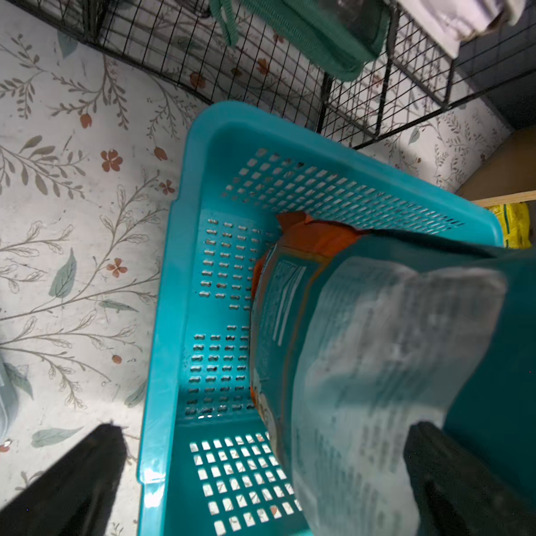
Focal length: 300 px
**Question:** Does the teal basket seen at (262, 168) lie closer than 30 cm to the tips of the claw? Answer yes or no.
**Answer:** yes

